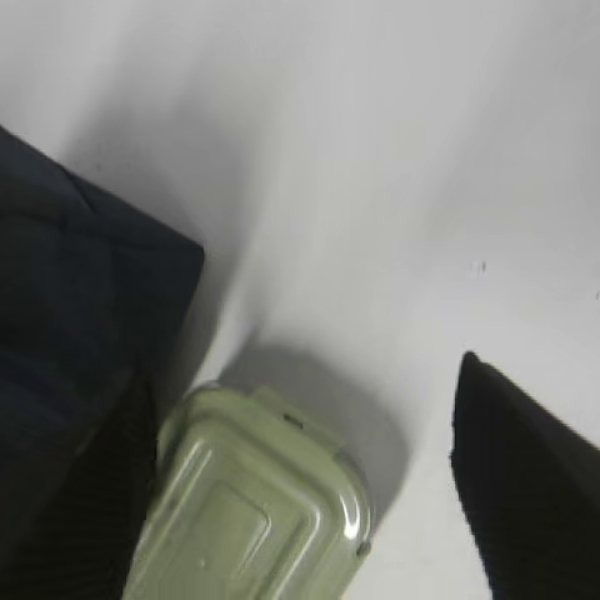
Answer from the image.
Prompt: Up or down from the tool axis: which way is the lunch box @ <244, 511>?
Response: down

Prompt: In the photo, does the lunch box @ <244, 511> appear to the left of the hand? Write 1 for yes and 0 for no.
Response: 1

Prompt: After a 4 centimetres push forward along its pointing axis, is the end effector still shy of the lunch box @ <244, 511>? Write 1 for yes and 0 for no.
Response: 1

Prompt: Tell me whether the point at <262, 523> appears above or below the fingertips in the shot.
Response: below

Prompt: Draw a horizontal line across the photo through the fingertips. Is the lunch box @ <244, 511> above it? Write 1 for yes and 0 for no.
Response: 0

